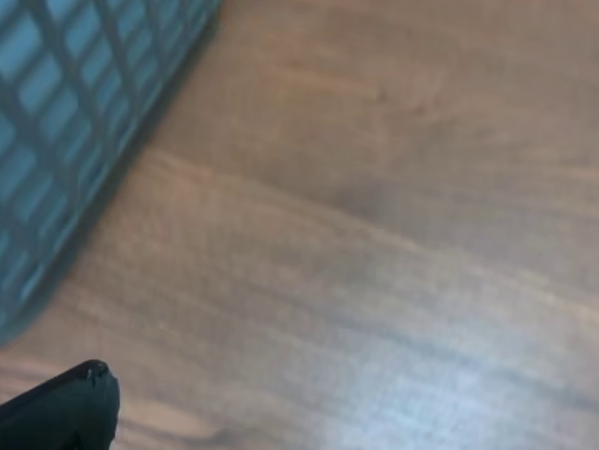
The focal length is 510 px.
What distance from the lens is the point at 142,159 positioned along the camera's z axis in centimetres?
39.4

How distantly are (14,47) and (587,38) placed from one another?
0.46 meters

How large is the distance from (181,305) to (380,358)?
0.438 feet

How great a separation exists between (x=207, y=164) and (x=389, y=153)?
0.456 feet

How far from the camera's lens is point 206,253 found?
1.182 ft

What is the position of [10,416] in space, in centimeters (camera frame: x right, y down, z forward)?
(-3.9, 2.6, 7.6)

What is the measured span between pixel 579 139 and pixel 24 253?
0.41 meters

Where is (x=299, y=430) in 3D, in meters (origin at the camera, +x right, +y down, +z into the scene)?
(0.001, 0.123, 0.309)

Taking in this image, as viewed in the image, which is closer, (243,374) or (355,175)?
(243,374)

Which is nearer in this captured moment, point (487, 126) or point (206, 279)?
point (206, 279)

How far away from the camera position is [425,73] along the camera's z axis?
16.86 inches

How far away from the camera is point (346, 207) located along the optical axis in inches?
14.69

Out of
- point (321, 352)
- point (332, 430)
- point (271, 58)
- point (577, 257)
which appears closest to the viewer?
point (332, 430)

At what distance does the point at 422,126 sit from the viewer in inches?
15.91

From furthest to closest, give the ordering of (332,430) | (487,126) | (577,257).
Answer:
(487,126), (577,257), (332,430)

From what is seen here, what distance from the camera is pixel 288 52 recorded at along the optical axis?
0.44 metres

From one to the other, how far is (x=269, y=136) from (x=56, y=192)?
158 millimetres

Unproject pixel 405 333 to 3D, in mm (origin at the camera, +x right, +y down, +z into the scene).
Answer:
(71, 72, 331)

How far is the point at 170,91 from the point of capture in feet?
1.38

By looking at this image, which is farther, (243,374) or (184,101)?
(184,101)

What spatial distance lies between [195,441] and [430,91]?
1.036 feet

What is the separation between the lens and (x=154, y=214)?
14.71 inches

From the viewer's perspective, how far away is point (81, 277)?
355 millimetres
